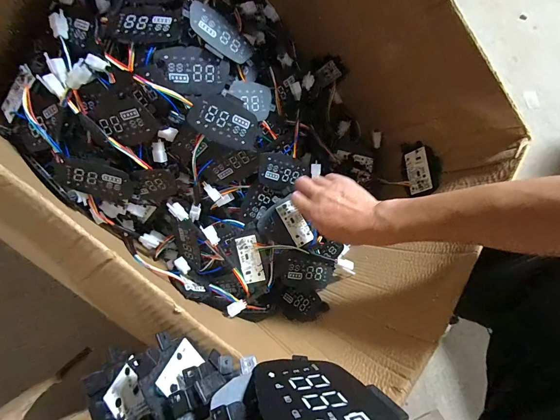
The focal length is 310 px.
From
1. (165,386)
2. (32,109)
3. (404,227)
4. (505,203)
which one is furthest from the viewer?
(32,109)

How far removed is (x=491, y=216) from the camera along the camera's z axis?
0.989 feet

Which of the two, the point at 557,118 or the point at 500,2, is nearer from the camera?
the point at 557,118

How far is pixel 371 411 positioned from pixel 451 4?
1.461ft

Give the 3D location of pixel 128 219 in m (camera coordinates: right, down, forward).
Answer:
(-0.287, 0.019, 0.587)

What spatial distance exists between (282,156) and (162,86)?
217mm

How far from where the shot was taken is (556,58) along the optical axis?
97.1 cm

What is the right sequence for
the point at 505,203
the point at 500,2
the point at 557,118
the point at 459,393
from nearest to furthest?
the point at 505,203 → the point at 459,393 → the point at 557,118 → the point at 500,2

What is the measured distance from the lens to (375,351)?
0.40m

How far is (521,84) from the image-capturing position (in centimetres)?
92.4

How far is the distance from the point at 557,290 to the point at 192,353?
401mm

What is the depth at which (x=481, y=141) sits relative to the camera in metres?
0.49

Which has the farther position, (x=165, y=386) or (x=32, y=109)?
(x=32, y=109)

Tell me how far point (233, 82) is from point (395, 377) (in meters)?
0.46

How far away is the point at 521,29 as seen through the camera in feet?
3.39

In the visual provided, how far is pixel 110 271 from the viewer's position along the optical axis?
23.1 centimetres

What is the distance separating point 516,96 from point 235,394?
1.14m

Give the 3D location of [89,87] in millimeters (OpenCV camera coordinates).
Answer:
(-274, -177, 447)

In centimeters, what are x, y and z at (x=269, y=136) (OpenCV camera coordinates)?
(-1.8, -12.8, 54.4)

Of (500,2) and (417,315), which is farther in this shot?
(500,2)

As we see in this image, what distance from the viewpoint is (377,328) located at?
0.43 meters

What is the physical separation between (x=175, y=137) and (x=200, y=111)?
0.06 m

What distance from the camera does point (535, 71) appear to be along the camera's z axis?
944mm
